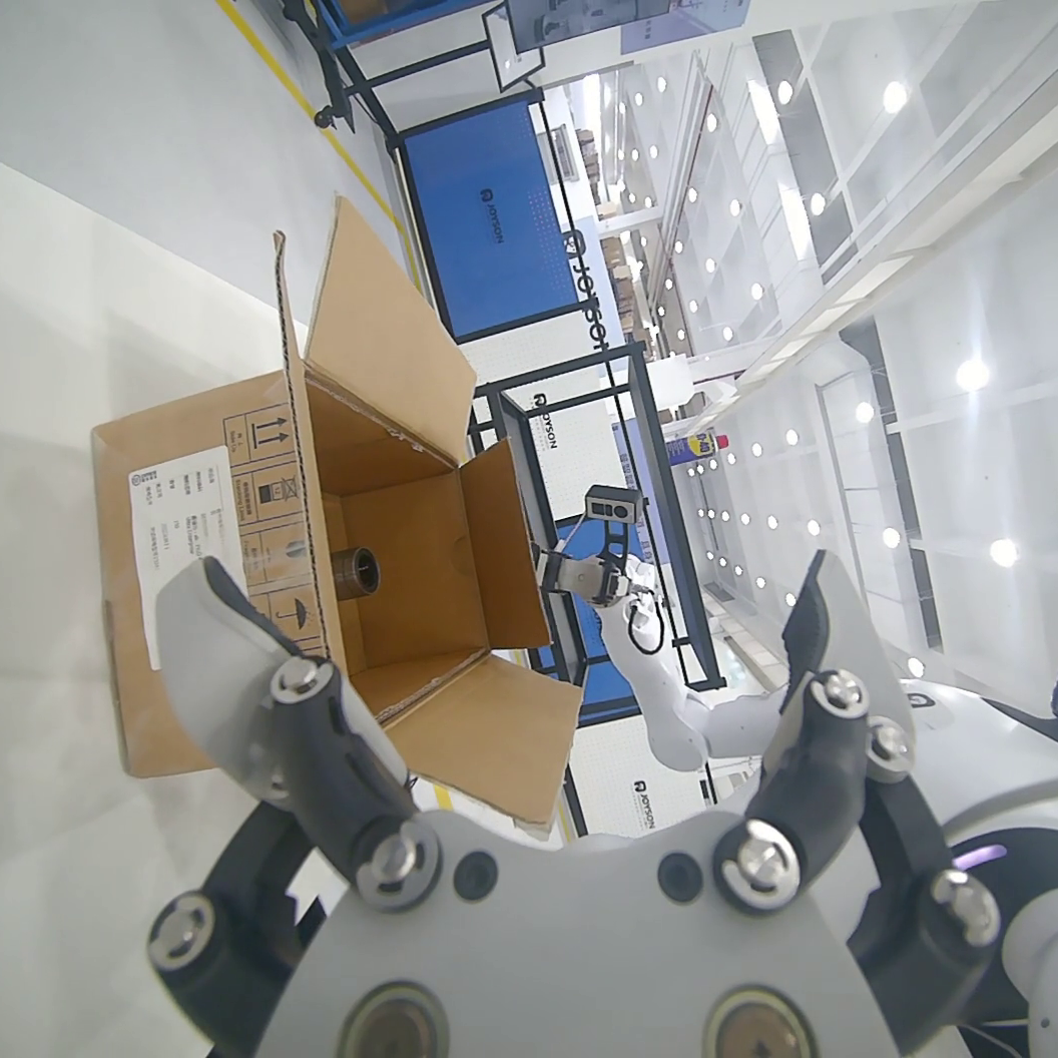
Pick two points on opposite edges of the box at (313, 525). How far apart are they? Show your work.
True size ≈ 34.7 cm
Opposite edges: (102, 551), (519, 501)
Size in the image = sqrt((519 - 102)^2 + (551 - 501)^2) = 420 px
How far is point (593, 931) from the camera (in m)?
0.050
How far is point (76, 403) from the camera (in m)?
0.298
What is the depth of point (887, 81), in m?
3.316
